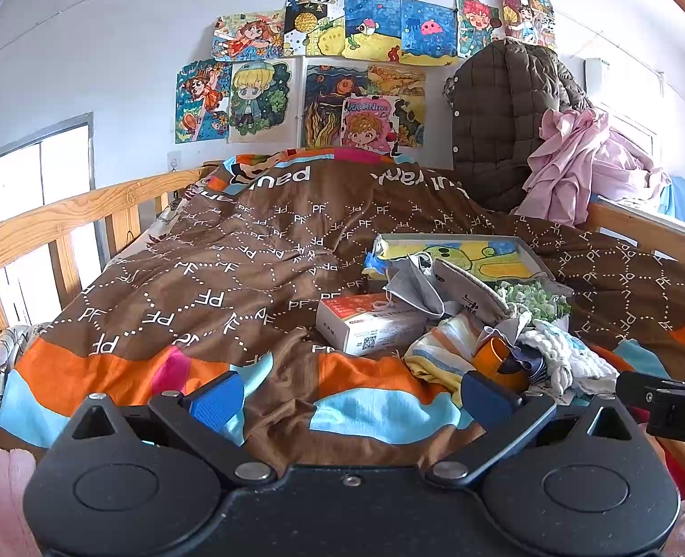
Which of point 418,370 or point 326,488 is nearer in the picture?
point 326,488

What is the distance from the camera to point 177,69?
1150mm

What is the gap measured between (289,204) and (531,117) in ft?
2.589

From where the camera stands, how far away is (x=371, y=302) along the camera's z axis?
455mm

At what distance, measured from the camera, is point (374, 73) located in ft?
4.104

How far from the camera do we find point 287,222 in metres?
0.795

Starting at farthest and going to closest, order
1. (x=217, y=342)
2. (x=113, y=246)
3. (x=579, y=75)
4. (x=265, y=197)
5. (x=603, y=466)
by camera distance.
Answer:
(x=579, y=75) > (x=265, y=197) > (x=113, y=246) > (x=217, y=342) > (x=603, y=466)

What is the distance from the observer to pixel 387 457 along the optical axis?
24.7cm

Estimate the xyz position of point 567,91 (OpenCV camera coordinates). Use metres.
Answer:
(0.812, -0.700, 0.885)

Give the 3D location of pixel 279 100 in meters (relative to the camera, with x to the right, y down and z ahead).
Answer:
(-0.268, -0.752, 1.262)

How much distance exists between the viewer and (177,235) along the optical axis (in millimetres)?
670

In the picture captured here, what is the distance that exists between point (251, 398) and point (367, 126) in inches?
51.13

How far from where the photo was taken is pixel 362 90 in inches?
50.21

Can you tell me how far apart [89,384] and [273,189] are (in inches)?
30.33

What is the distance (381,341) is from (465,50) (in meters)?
1.493

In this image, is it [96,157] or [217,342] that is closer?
[217,342]

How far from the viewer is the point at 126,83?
3.713 feet

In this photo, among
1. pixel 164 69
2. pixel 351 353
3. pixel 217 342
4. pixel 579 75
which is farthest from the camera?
pixel 579 75

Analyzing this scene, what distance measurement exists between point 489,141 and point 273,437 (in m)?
1.120

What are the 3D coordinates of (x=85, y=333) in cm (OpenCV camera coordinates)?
(-28.0, 5.6, 28.3)

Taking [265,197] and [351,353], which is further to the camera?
[265,197]

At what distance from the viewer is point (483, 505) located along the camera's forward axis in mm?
46

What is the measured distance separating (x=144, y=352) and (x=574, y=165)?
0.972 meters
